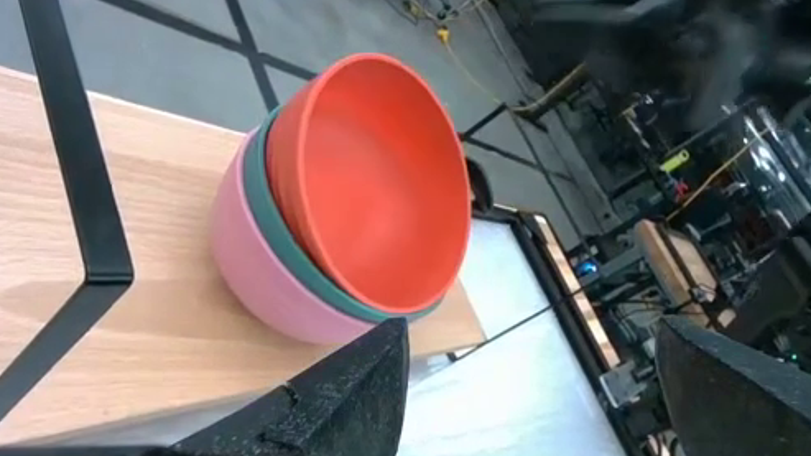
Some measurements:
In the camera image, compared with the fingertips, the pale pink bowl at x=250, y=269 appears higher.
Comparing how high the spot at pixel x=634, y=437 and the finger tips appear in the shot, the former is lower.
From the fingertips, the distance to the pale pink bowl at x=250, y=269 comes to 165 mm.
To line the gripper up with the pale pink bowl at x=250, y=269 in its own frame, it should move 112 mm to the left and 32 mm down.
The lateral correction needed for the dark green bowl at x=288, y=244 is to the left.
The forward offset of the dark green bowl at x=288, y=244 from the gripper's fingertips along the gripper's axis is 107 mm.
